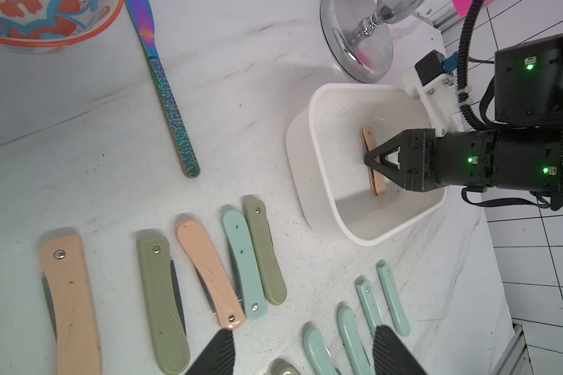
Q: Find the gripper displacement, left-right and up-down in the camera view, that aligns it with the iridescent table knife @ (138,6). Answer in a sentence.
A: For a straight-on approach to the iridescent table knife @ (138,6), shift the end effector 13.9 centimetres to the left and 11.9 centimetres up.
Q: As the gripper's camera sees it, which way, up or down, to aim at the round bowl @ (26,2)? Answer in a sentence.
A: In the camera picture, the vertical way to aim at the round bowl is up.
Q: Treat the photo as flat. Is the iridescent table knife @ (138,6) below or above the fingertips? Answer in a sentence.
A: The iridescent table knife @ (138,6) appears above the fingertips in the photo.
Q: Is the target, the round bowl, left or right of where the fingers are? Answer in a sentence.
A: To line up with the round bowl, the gripper must shift left.
